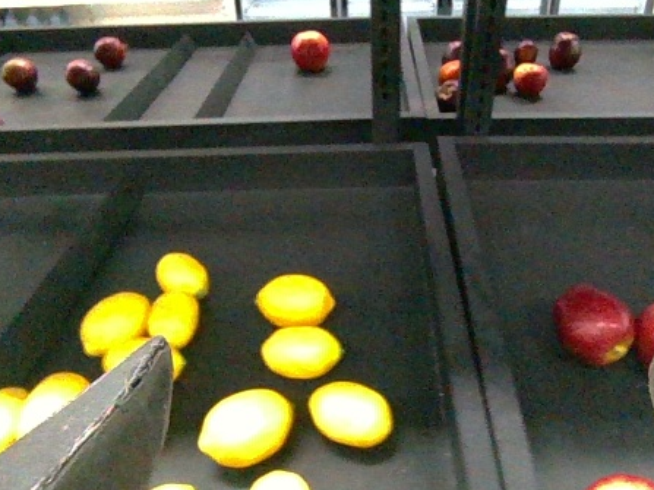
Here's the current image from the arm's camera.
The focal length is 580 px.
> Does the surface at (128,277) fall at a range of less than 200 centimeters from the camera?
yep
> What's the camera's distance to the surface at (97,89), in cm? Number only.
138
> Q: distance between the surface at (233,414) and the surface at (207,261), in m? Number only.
0.34
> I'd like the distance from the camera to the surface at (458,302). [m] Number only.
0.61
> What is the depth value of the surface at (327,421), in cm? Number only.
55
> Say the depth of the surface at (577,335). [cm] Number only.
61
